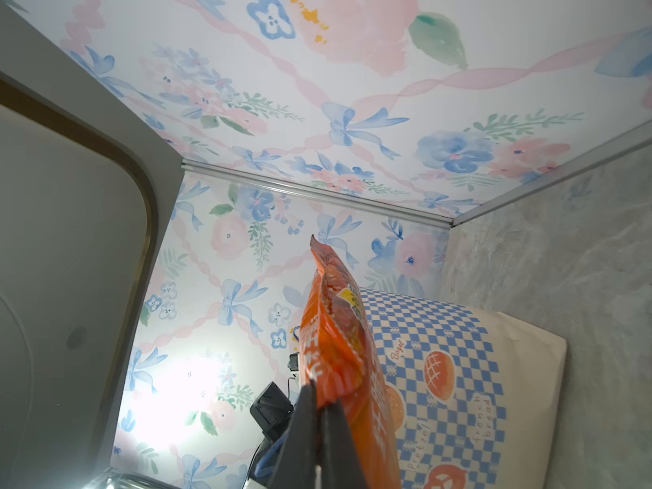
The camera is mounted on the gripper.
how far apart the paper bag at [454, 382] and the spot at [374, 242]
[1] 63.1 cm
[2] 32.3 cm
1
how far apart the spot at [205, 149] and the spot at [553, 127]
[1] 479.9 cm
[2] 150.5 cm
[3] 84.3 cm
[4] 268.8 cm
3
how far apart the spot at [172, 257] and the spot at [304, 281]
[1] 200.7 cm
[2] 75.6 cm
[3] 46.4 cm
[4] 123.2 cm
3
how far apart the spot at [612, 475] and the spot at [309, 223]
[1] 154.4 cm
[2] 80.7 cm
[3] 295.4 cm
2
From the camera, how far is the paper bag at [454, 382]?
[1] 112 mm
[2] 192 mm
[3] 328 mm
3
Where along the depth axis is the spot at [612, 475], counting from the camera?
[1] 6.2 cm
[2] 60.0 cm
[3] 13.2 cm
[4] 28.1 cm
4
